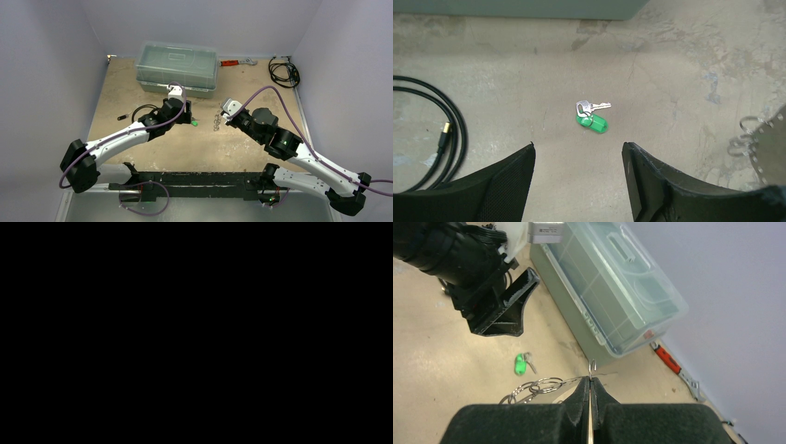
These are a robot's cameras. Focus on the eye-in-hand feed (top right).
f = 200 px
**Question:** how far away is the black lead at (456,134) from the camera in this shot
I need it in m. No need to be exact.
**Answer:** Approximately 0.25 metres.

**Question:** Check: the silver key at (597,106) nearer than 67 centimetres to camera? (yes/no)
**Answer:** Yes.

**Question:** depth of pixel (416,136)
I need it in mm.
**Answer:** Approximately 246 millimetres.

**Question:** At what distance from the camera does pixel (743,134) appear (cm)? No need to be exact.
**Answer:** Approximately 34 centimetres.

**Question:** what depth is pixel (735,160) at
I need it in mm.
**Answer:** Approximately 335 millimetres.

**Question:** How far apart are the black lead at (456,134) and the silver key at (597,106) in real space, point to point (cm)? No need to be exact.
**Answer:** Approximately 19 centimetres.

